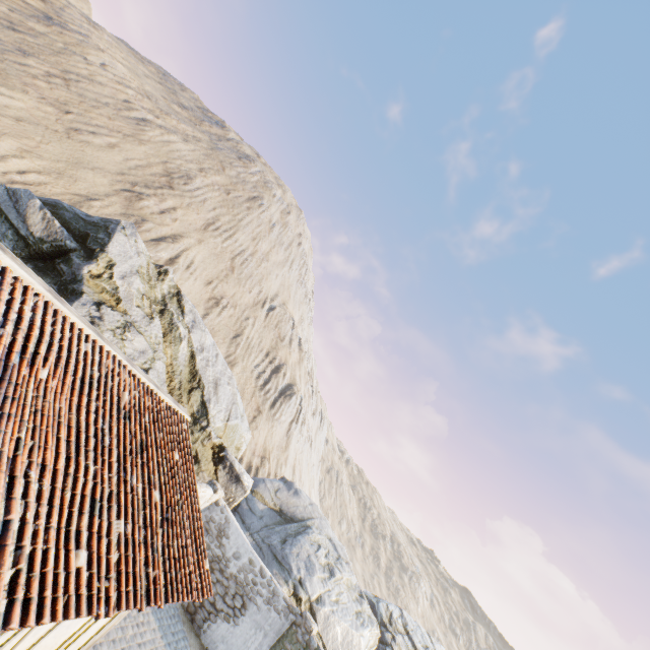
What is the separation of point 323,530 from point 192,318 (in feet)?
48.0

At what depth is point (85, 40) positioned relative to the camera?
41.4 metres

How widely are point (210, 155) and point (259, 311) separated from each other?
28215mm

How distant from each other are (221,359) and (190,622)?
1112 cm

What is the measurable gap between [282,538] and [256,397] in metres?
24.7

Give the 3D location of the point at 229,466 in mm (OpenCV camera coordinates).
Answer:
(-4474, 6604, 15148)

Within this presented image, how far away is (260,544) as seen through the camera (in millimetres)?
14500

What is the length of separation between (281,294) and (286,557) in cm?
5089

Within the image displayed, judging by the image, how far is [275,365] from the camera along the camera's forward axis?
154 ft

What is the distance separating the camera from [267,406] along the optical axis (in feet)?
133

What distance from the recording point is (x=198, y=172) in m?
47.8

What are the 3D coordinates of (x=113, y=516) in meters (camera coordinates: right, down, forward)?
(-3.11, 2.81, 4.77)

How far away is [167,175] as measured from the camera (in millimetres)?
41750

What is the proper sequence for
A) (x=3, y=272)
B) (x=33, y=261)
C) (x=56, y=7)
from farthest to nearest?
1. (x=56, y=7)
2. (x=33, y=261)
3. (x=3, y=272)

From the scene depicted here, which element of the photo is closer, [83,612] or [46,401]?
[83,612]

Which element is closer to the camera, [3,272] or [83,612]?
[83,612]

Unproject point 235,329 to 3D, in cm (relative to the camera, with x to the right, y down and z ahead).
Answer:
(-1163, 59, 4206)

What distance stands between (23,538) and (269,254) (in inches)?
2336

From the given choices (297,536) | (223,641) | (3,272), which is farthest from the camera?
(297,536)

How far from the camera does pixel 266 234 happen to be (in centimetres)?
6088

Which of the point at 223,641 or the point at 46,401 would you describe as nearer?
the point at 46,401

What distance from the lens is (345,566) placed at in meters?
17.7

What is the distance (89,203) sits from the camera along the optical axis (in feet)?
94.1
